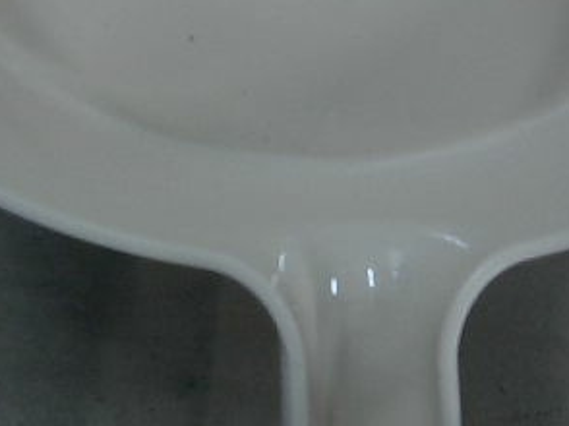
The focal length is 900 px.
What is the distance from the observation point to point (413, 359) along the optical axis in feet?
0.516

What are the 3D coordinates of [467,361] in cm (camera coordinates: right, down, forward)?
(4.6, 3.7, 22.6)

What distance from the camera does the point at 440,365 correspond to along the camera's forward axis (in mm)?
156

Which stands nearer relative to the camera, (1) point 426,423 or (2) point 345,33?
(1) point 426,423

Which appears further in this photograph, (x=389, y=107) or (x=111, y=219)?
(x=389, y=107)

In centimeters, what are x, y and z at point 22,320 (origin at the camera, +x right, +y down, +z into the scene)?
(-6.3, 2.6, 22.0)

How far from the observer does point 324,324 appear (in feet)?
0.531

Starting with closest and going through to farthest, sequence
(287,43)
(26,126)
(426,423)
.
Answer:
1. (426,423)
2. (26,126)
3. (287,43)

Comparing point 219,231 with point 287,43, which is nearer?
point 219,231

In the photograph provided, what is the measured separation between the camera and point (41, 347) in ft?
0.726

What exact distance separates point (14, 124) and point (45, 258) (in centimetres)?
4.4

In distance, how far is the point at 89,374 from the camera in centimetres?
22.3

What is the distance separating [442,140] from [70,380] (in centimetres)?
10.7

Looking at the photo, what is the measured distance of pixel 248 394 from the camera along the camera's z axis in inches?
8.85

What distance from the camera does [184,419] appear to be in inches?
8.86

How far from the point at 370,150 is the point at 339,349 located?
66 millimetres

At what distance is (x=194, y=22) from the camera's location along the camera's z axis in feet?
0.683

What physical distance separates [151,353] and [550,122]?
0.364 ft

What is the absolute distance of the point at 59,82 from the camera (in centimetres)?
20.7

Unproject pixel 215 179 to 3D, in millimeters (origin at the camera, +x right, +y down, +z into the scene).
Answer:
(-15, -8, 201)

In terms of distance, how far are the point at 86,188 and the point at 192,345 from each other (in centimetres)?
6.3

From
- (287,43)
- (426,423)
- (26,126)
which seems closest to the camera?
(426,423)
